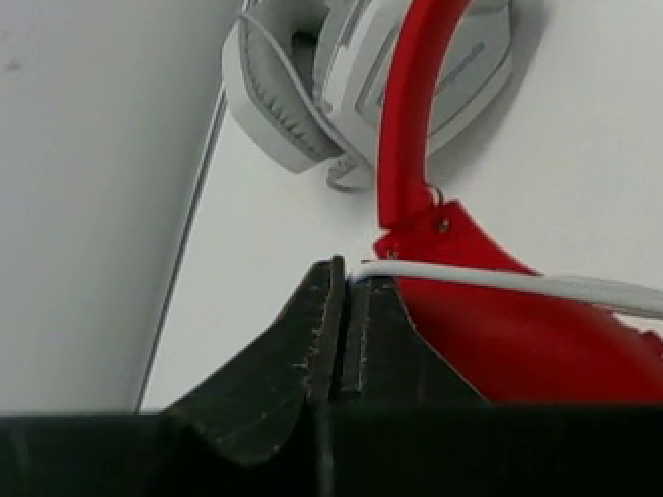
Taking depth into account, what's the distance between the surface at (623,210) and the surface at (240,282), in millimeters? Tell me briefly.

The distance of the surface at (623,210) from the surface at (240,282) is about 287 mm.

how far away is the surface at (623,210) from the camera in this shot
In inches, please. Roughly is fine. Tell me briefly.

The camera is separated from the surface at (623,210) by 14 in.

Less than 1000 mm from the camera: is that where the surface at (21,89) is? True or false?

True.

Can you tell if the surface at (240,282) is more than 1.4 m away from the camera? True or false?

False.

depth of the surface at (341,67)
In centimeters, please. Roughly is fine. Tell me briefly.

The z-distance from the camera to the surface at (341,67) is 38 cm.

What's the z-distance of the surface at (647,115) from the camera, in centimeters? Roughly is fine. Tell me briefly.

The range from the camera to the surface at (647,115) is 36 cm.

